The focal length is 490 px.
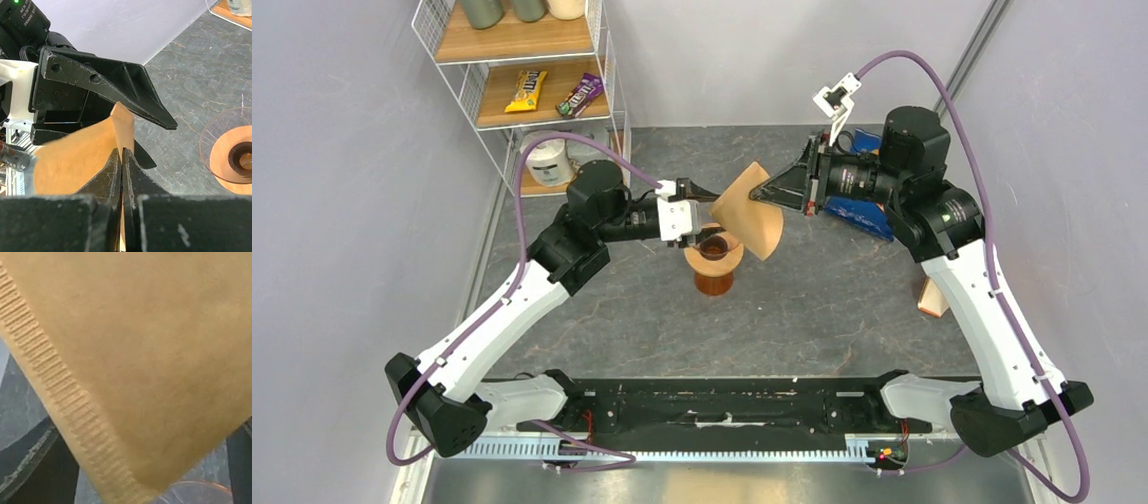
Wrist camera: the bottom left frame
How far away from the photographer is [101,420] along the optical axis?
110mm

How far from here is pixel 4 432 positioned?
0.773 meters

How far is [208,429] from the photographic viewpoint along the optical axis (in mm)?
114

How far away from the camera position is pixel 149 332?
4.24 inches

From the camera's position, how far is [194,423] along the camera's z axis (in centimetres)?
11.3

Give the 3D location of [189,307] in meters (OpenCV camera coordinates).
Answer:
(0.014, -0.016, 0.108)

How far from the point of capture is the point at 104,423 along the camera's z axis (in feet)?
0.362

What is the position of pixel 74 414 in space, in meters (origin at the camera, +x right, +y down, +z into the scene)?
(-0.011, 0.008, 0.110)

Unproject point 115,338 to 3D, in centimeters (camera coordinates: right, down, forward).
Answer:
(-0.2, -0.9, 10.7)

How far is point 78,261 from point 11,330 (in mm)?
21

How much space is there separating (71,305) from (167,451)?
39 mm

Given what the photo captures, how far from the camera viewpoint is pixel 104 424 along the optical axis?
0.362ft

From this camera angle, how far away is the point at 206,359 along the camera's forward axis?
111 millimetres

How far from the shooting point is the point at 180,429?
113 mm

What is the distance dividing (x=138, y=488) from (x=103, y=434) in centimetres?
1.5
